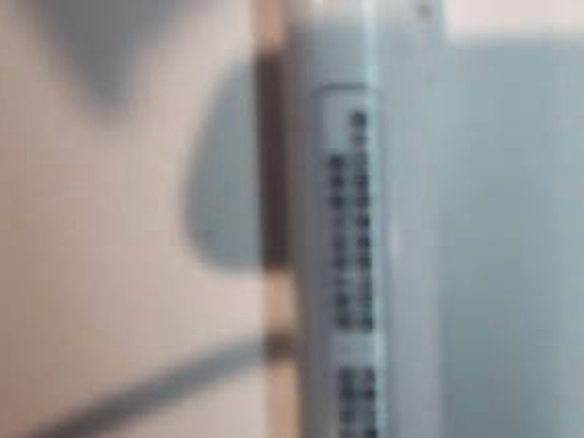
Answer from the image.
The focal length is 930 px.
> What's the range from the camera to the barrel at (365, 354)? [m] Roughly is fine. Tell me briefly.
Relative to the camera, the barrel at (365, 354) sits at a depth of 0.09 m.
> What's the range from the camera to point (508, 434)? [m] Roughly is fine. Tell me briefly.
Relative to the camera, point (508, 434) sits at a depth of 0.10 m.
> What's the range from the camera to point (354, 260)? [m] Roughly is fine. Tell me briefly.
Relative to the camera, point (354, 260) sits at a depth of 0.09 m.
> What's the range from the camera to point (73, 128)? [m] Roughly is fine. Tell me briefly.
Relative to the camera, point (73, 128) sits at a depth of 0.11 m.
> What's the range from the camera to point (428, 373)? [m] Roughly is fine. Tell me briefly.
Relative to the camera, point (428, 373) sits at a depth of 0.09 m.
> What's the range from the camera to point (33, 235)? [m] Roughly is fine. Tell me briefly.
Relative to the camera, point (33, 235) sits at a depth of 0.11 m.
